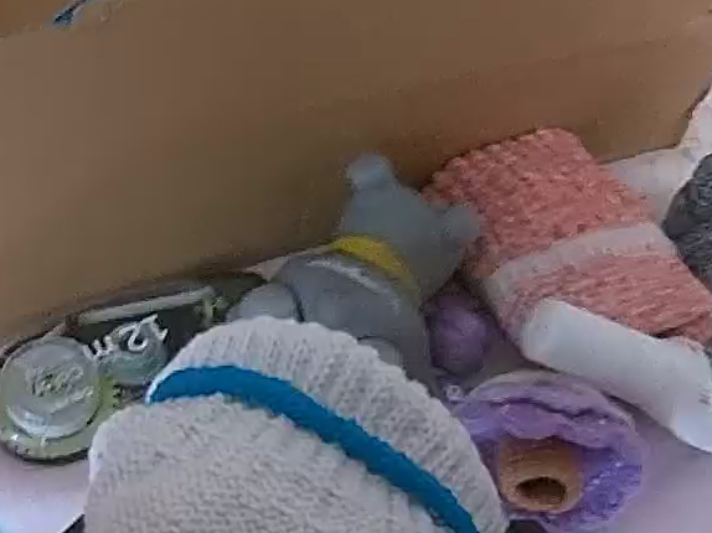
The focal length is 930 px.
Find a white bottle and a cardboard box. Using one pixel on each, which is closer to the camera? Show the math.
White bottle: pixel (682, 386), depth ~ 22.2 cm
Cardboard box: pixel (8, 167), depth ~ 19.9 cm
Comparison: 19.9 < 22.2
Closer to the camera: cardboard box
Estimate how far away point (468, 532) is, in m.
0.132
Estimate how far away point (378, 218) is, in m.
0.239
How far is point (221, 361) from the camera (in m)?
0.140
